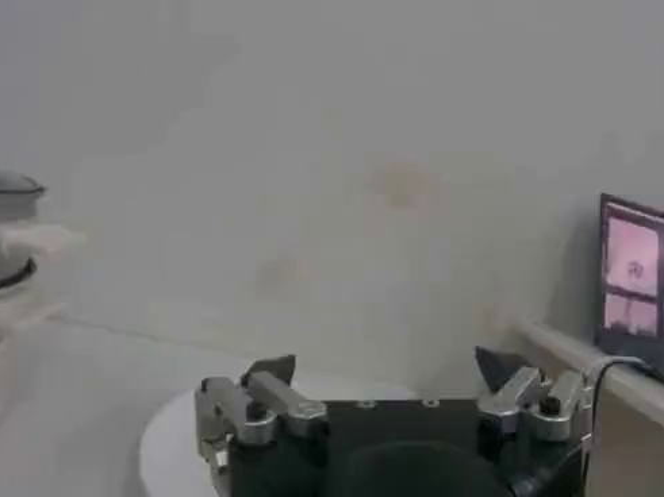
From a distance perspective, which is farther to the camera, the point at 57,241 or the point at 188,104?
the point at 188,104

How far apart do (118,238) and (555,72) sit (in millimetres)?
719

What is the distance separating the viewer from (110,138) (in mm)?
645

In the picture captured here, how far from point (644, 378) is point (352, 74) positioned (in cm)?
57.1

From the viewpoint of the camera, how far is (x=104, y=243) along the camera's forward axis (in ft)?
2.17

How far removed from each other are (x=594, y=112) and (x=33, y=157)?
0.86 m

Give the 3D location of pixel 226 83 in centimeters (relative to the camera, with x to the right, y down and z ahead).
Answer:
(-14.8, -23.5, 64.2)

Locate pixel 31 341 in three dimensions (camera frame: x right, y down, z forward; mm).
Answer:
(-386, 120, 594)

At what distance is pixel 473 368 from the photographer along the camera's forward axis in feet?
2.46

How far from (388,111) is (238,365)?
17.38 inches

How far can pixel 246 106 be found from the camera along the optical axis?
0.65 m

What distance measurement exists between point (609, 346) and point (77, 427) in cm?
69.1

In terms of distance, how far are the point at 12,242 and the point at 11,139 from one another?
413 millimetres

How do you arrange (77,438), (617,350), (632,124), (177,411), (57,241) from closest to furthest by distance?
(57,241) → (77,438) → (177,411) → (617,350) → (632,124)

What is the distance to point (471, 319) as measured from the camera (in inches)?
28.82

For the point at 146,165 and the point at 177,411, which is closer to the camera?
the point at 177,411

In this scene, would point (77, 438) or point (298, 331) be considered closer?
point (77, 438)

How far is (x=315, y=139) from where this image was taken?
663 millimetres

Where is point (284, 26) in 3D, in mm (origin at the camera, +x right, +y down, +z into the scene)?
(-66, -316, 636)

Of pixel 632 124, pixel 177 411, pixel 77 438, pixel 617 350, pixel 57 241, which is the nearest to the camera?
pixel 57 241

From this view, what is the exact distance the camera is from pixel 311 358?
718 millimetres

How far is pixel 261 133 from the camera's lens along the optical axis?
655mm

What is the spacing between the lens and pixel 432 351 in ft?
2.42
